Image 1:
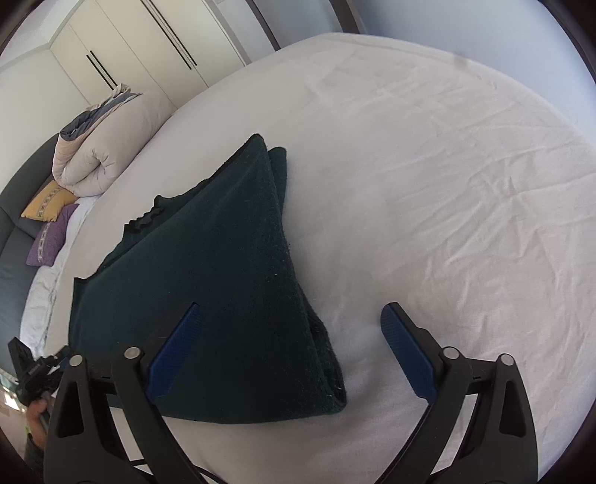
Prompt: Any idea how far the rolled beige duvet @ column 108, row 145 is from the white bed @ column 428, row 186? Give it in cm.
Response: 119.8 centimeters.

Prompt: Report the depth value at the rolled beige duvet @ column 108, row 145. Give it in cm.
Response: 72.8 centimeters.

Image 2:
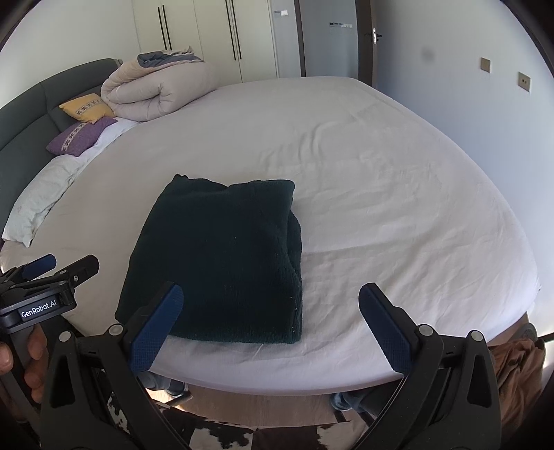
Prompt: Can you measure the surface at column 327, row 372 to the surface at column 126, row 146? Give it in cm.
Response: 112.1 centimeters.

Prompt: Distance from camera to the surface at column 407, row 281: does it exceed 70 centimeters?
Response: No.

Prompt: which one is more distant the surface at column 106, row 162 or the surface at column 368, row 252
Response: The surface at column 106, row 162.

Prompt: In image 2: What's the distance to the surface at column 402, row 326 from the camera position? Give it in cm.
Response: 7.4 centimeters.

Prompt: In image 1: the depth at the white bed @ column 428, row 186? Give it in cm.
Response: 14.6 centimeters.

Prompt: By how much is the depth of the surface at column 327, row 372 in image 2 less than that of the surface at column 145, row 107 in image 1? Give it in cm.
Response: 72.5 centimeters.

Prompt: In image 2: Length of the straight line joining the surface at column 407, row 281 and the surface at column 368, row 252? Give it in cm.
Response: 7.9 centimeters.

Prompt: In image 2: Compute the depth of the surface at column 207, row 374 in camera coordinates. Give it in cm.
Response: 21.4 centimeters.

